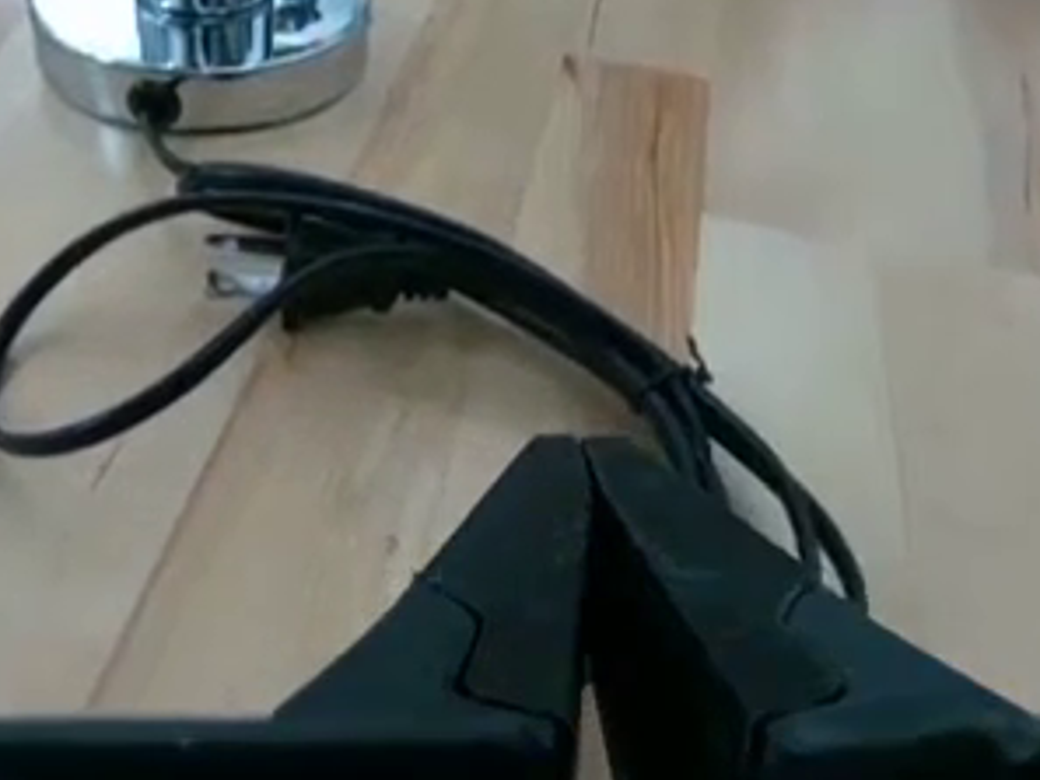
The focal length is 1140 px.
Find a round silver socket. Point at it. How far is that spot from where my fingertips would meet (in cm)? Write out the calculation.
Where the fingertips would meet: at (584, 485), depth ≈ 11.0 cm
Round silver socket: at (253, 64), depth ≈ 30.2 cm
Ahead = object depth − fingertip depth = 30.2 − 11.0 = 19.2 cm
Right of the fingertips ≈ -7.0 cm
Down from the fingertips ≈ -7.8 cm
Straight-line distance = √(ahead² + right² + down²) = √(19.2² + (-7.0)² + (-7.8)²) = 21.9 cm
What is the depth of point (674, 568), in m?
0.08
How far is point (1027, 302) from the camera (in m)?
0.29
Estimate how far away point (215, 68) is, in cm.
29.8
